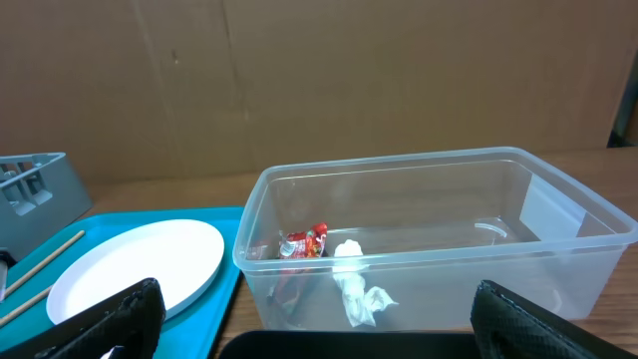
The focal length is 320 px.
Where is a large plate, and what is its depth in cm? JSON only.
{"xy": [141, 263], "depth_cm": 40.8}
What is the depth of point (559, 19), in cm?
51.9
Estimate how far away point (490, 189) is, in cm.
41.6
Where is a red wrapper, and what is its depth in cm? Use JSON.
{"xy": [304, 242], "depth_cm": 39.4}
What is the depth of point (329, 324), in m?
0.29
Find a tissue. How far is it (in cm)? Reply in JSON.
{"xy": [354, 284], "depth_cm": 26.5}
